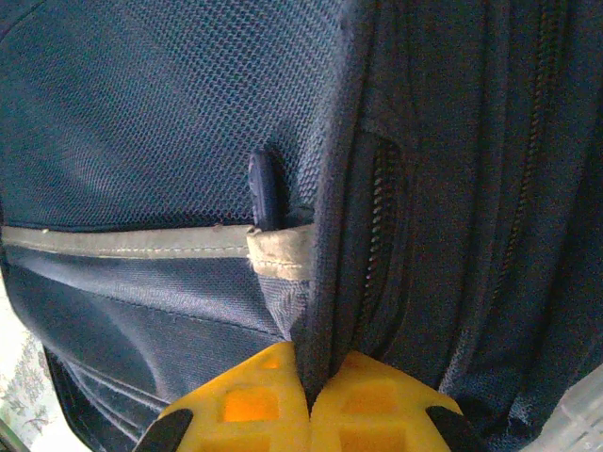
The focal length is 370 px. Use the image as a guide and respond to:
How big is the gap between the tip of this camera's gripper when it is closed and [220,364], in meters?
0.04

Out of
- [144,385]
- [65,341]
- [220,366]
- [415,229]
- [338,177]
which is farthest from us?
[65,341]

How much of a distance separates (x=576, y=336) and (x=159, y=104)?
14.1cm

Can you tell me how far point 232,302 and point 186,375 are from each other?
0.139 feet

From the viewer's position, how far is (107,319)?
0.494 ft

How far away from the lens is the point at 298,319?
80 millimetres

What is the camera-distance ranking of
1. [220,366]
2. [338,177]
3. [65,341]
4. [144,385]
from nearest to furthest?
1. [338,177]
2. [220,366]
3. [144,385]
4. [65,341]

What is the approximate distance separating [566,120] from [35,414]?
488 mm

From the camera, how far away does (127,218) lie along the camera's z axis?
0.396ft

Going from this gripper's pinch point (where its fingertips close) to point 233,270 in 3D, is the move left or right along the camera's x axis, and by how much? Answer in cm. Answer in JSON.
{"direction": "left", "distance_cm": 2.1}

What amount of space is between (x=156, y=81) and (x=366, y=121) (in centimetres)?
6.8

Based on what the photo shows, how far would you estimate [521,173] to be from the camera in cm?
9.9

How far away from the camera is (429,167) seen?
8.7 centimetres

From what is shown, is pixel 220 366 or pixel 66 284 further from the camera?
pixel 66 284

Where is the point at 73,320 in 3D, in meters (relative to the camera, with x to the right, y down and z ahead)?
(-0.103, 0.042, 0.162)

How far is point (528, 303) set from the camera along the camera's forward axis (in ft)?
0.36

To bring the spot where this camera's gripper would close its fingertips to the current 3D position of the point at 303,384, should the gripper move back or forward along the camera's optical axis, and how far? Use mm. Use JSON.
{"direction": "back", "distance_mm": 22}

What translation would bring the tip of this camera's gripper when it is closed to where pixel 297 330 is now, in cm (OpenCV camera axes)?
(-0.3, -1.3, -1.3)

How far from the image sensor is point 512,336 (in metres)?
0.11

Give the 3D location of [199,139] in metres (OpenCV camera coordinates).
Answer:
(-0.028, -0.023, 0.099)

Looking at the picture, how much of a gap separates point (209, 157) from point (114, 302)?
8.3 centimetres

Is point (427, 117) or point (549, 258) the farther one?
point (549, 258)

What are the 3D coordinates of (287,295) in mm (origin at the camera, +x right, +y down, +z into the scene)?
(-4, 15, 82)

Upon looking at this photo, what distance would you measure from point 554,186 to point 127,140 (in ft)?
0.42

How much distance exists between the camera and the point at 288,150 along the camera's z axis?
0.08 metres

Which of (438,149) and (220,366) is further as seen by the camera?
(220,366)

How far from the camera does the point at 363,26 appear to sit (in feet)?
0.20
